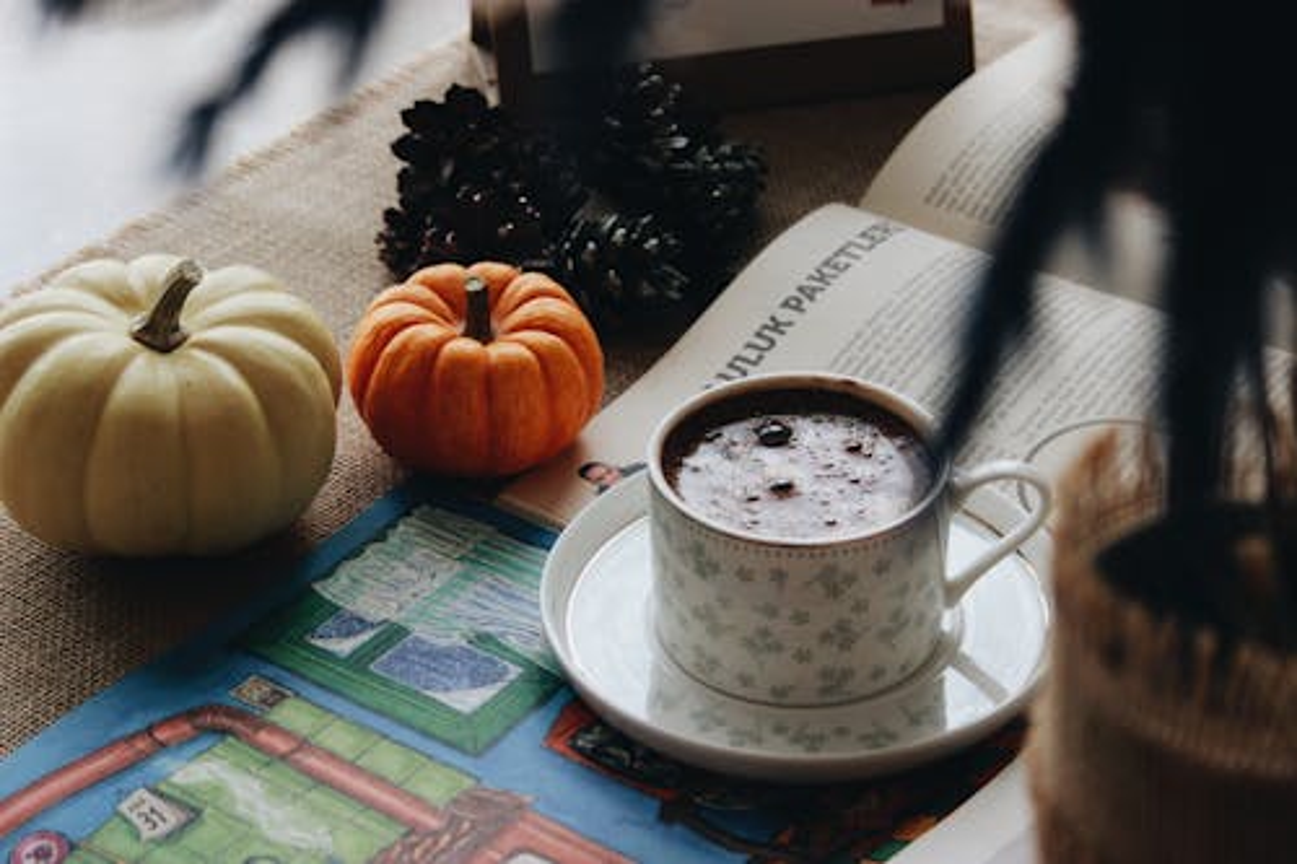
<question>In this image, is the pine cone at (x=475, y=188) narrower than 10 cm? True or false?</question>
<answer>true</answer>
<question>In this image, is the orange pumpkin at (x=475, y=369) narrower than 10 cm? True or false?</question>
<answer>true</answer>
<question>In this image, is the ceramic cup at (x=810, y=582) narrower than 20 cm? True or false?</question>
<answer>true</answer>
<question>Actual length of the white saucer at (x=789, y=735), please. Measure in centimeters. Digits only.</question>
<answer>13.7</answer>
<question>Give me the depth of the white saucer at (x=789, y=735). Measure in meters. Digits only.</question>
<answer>0.775</answer>
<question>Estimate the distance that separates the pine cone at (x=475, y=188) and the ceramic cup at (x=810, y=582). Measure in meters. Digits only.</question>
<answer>0.256</answer>
